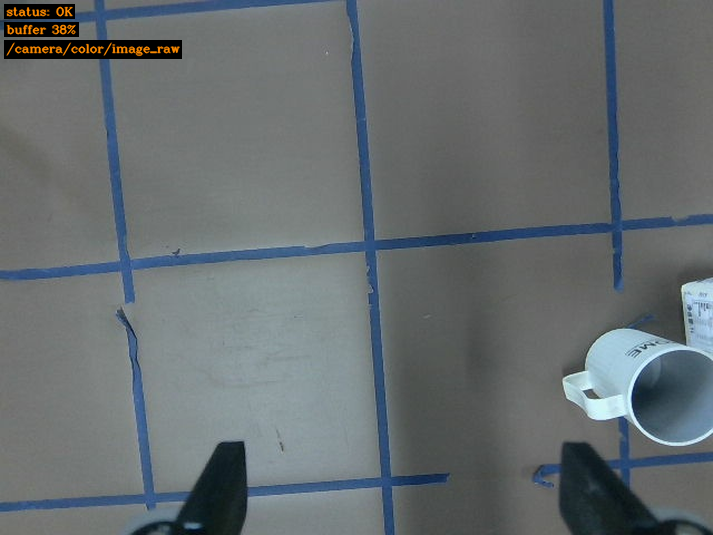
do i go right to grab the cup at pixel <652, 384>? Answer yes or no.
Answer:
Yes
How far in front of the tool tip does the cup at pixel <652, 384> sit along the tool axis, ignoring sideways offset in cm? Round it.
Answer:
Approx. 34 centimetres
